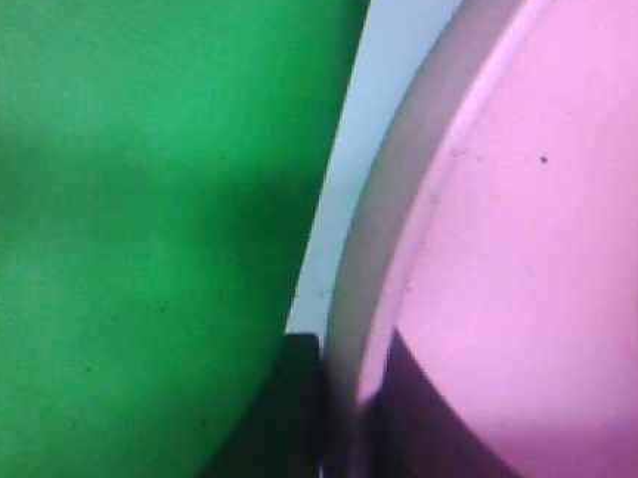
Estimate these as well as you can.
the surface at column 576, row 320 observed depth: 133 mm
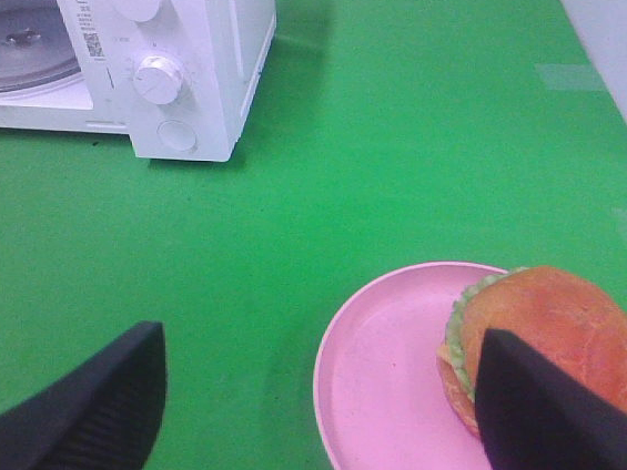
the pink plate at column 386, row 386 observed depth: 371 mm
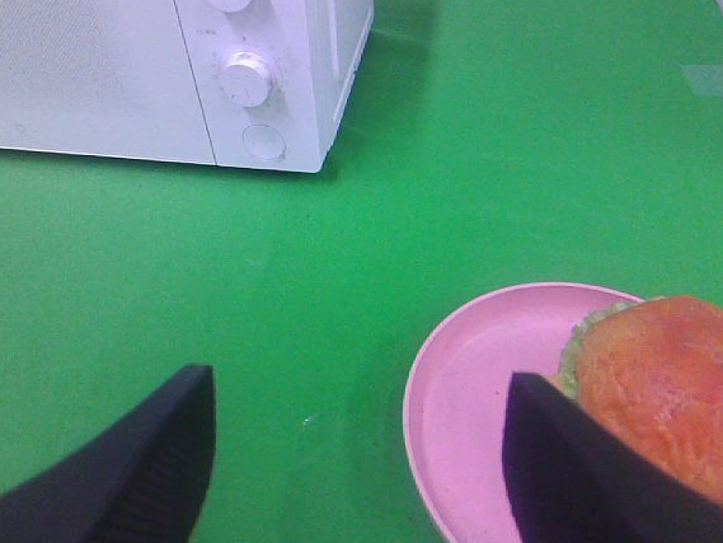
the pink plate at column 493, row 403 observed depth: 394 mm
